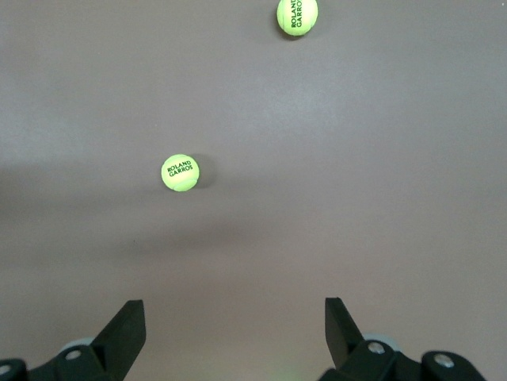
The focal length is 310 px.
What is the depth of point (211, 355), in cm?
66.5
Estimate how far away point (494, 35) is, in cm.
56.0
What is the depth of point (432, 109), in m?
0.58
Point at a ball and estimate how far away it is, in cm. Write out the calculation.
Position in the image: (180, 168)
Opposite edges: (162, 173), (199, 173)
Apparent size = 199 - 162 = 37 px
Real size ~ 6.5 cm
Distance from the camera = focal length * real size / apparent size = 310 * 6.5 / 37 = 54.5 cm
